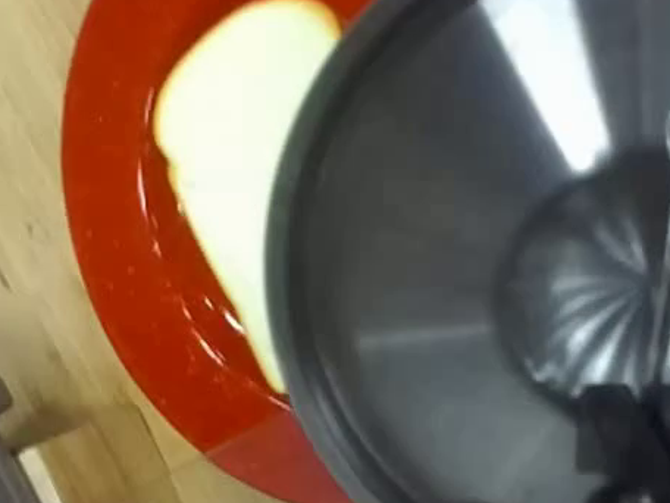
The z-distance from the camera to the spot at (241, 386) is 0.451 metres.
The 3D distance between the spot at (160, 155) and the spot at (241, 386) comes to 0.101 metres.
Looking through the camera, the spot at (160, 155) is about 0.460 metres away.
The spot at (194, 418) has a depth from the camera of 0.457 metres.
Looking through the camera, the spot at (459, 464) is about 0.189 metres away.
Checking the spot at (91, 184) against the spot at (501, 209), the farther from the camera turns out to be the spot at (91, 184).
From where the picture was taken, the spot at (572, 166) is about 0.183 metres away.
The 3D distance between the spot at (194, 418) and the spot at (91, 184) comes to 0.108 metres.
